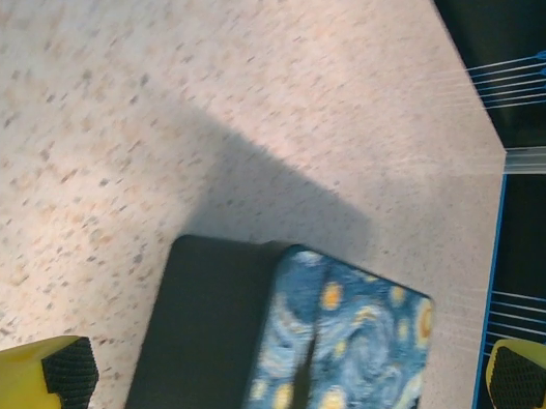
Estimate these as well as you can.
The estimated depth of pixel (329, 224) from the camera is 31 cm.
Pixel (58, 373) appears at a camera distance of 8 cm.
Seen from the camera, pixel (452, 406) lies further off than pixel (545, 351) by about 47 cm.
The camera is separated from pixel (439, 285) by 49 cm.
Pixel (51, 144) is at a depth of 16 cm.
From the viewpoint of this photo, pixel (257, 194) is 25 cm away.
